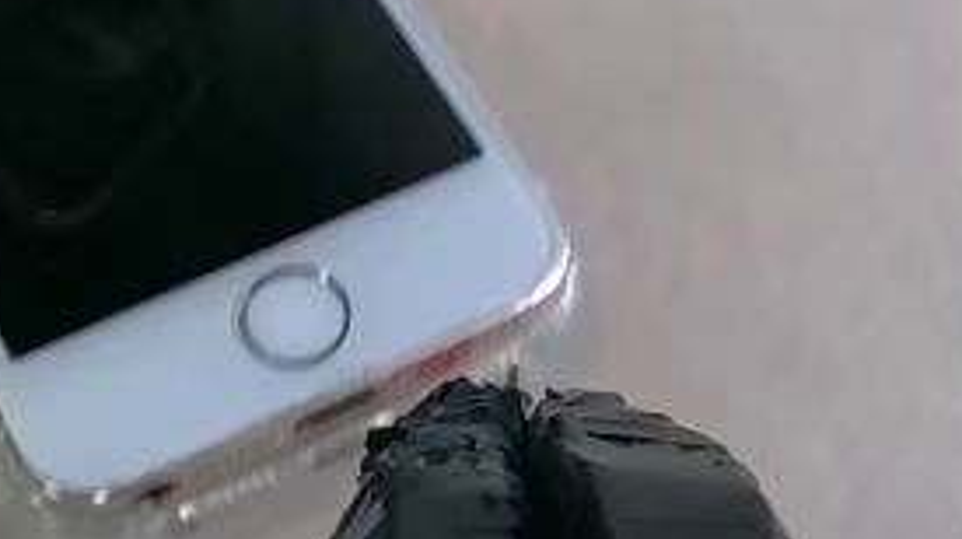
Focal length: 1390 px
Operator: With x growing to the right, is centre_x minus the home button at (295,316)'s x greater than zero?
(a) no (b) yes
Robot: b
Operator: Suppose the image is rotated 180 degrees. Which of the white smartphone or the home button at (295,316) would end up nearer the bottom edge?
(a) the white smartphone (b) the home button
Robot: a
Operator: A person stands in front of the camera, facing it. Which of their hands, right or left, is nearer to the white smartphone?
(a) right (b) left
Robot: a
